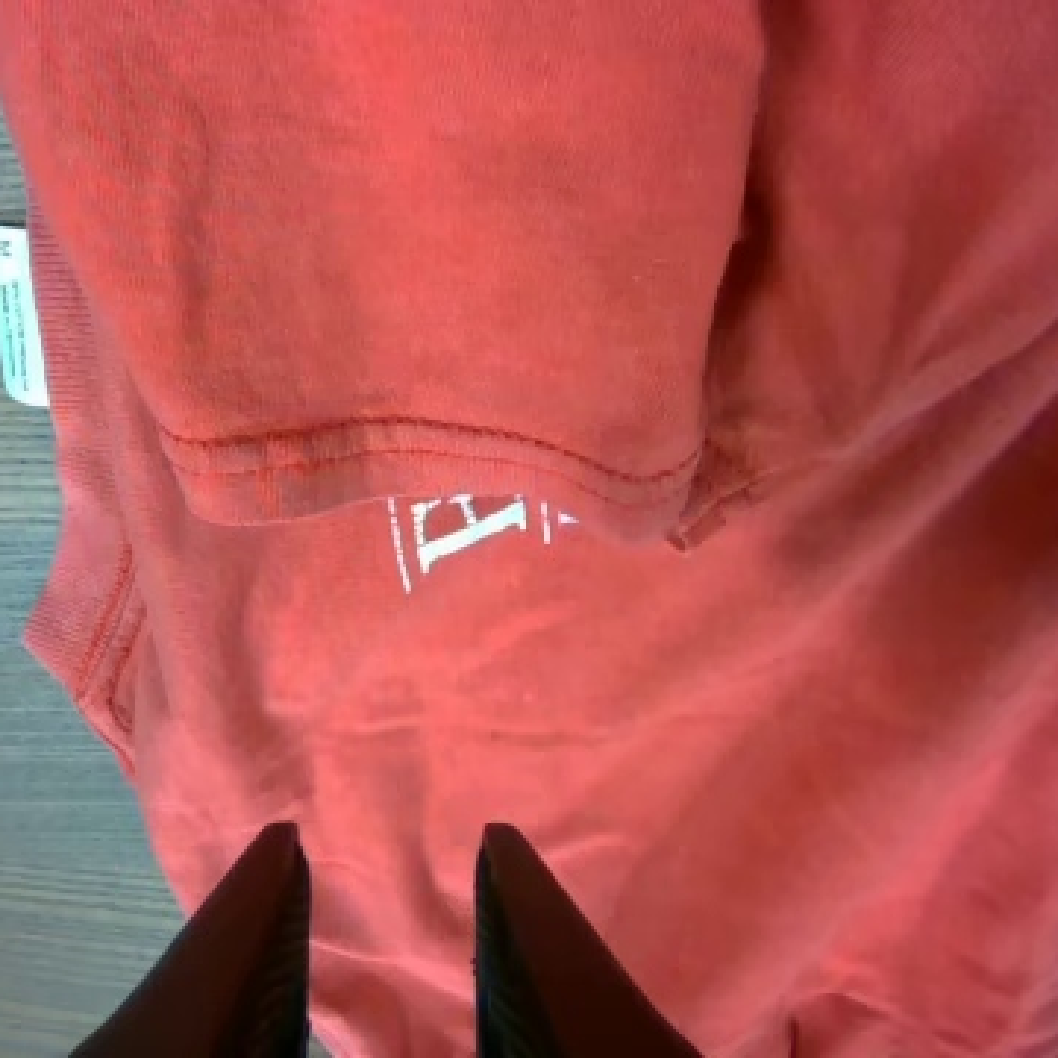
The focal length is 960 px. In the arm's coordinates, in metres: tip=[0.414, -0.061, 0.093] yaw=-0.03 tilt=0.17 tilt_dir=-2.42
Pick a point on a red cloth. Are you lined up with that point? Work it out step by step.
Red cloth: pixel (812, 295)
Going straight down, the gripper lands at: (455, 472)
Gap right in the image: about 0.057 m
Gap up in the image: about 0.029 m
Image right, in the arm's axes = (cos(yaw), sin(yaw)) = (cos(-0.03), sin(-0.03)) = (1.000, -0.030)
Image up, in the arm's axes = (-sin(yaw), cos(yaw)) = (0.030, 1.000)
Move = gap right * image right + gap up * image up = 0.057 * (1.000, -0.030) + 0.029 * (0.030, 1.000) = (0.058, 0.027) m
Goal = tip + move = (0.414, -0.061) + (0.058, 0.027) = (0.472, -0.034) m
Length of the move = sqrt(0.058^2 + 0.027^2) = 0.064 m
Lined up (within 0.02 m)? 0.064 >= 0.02, so no
